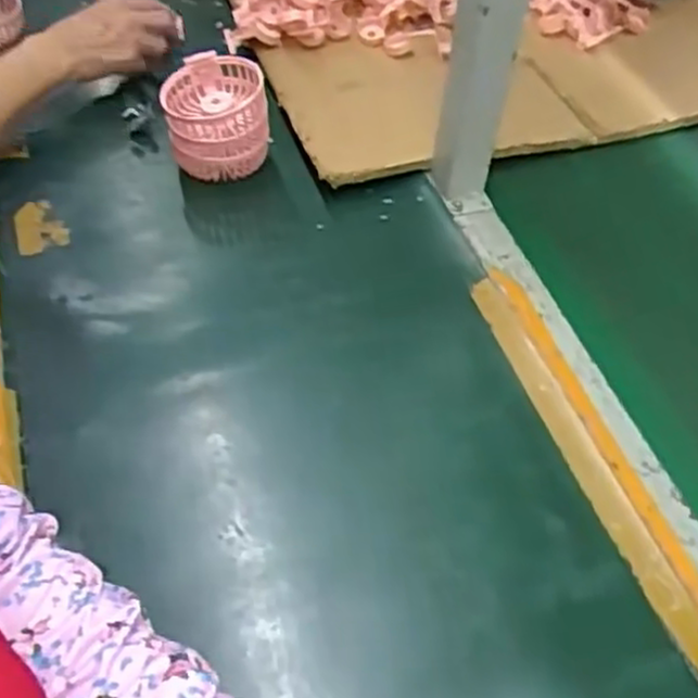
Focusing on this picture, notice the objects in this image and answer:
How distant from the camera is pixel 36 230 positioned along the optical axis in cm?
64.5

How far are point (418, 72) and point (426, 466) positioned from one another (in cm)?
43.1

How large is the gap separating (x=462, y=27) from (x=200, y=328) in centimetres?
30.0

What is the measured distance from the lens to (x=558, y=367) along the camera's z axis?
0.61 m

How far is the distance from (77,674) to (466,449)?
0.30 meters

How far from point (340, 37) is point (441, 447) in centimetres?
46.9

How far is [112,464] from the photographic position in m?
0.53

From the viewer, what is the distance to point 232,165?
0.70 metres

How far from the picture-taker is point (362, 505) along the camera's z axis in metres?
0.53

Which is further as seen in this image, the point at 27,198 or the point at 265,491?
the point at 27,198

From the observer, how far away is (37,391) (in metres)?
0.57

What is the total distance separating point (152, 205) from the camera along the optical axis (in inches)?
27.17

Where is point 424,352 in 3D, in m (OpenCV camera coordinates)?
(0.058, 0.002, 0.619)

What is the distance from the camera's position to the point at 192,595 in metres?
0.48

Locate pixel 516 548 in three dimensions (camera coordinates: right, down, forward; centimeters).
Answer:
(10.7, 12.8, 51.9)

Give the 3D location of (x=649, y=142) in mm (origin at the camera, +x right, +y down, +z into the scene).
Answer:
(290, -199, 780)

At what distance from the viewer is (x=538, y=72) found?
837 mm

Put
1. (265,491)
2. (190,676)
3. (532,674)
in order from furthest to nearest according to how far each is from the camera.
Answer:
(265,491) > (532,674) > (190,676)

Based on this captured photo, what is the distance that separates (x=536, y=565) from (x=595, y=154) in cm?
43.1

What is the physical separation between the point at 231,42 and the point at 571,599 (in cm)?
61.1

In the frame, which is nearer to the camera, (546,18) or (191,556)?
(191,556)

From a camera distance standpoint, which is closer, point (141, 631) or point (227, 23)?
point (141, 631)

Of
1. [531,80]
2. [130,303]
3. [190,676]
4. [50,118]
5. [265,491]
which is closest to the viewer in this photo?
[190,676]
